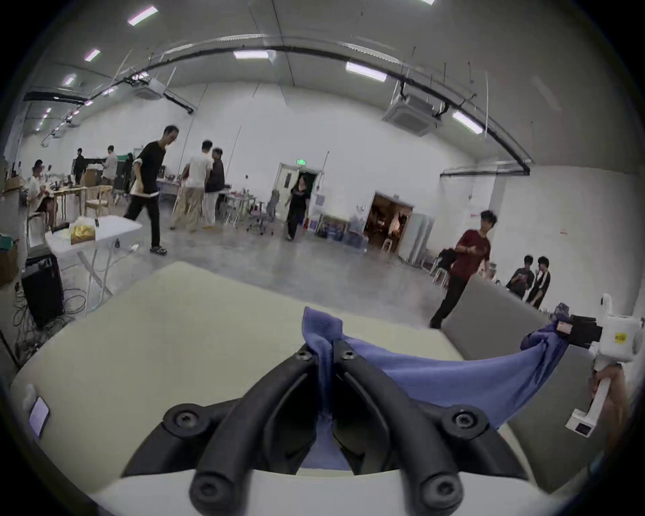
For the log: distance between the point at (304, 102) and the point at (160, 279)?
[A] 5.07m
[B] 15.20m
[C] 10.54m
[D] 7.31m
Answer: D
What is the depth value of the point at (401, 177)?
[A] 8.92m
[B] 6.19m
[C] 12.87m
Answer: B
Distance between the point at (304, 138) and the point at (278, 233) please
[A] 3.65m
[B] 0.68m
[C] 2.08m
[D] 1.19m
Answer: A
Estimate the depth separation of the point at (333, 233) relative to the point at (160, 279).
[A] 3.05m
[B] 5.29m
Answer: B
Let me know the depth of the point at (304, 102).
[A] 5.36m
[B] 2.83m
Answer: A
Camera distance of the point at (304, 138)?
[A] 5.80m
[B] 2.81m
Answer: A
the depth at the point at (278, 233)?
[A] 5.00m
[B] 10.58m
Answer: A
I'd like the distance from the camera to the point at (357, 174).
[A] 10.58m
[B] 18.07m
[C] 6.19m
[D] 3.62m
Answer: C
